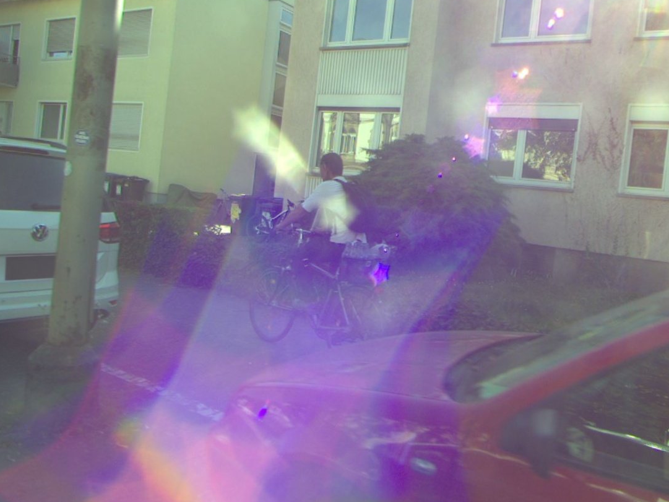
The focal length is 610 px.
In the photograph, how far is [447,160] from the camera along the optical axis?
11.7 metres

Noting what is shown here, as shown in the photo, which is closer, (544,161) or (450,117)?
(450,117)

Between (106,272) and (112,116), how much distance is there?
5.57 ft

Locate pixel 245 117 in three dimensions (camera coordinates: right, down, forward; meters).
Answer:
(-3.31, -4.88, 23.54)

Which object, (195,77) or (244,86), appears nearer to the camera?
(195,77)

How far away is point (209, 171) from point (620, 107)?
14888 millimetres

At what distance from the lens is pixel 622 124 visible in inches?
467

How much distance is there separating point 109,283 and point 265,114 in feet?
63.4

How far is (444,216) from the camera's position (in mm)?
10920

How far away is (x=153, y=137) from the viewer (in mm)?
21248

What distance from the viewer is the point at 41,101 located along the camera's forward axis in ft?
83.5

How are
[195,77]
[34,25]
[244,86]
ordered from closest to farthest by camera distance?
[195,77], [244,86], [34,25]

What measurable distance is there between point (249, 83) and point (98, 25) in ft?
67.2

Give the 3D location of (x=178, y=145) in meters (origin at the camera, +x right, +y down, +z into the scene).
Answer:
(-5.23, -3.48, 21.42)

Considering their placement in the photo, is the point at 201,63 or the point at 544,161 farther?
the point at 201,63

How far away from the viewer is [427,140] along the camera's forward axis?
13.6 metres

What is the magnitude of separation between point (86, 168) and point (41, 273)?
1.36 m

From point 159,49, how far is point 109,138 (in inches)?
738

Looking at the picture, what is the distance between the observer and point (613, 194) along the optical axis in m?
12.0

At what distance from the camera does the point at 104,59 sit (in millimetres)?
3654

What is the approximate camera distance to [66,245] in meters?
3.74

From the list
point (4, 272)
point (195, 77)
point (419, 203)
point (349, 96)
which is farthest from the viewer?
point (195, 77)

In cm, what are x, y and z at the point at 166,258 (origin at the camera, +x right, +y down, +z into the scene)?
(-234, 9, 897)
